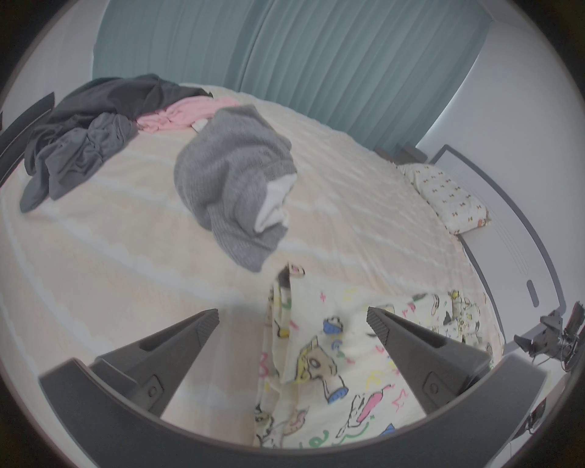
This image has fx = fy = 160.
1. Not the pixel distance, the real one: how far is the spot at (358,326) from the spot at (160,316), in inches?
6.3 in
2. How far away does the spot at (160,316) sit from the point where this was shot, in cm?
9.0 cm
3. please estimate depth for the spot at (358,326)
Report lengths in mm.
117 mm
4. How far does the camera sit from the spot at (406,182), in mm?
828 mm
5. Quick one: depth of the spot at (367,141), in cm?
128.6 cm
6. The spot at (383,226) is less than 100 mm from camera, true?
no
